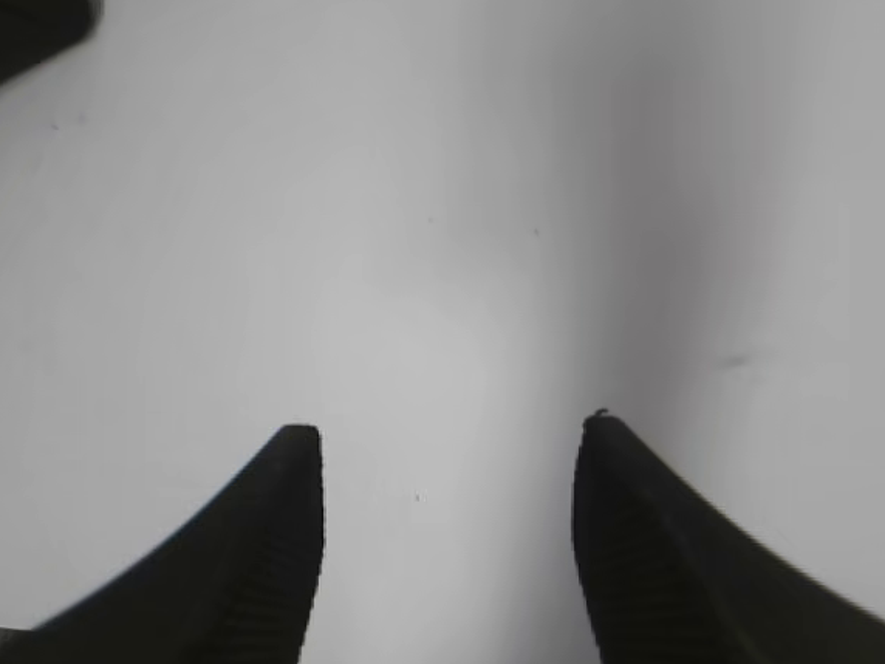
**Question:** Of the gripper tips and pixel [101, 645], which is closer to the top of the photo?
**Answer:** the gripper tips

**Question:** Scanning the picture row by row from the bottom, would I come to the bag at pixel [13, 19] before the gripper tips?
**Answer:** no

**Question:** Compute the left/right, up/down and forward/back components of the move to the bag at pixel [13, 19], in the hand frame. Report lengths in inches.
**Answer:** 5 inches left / 2 inches up / 7 inches forward

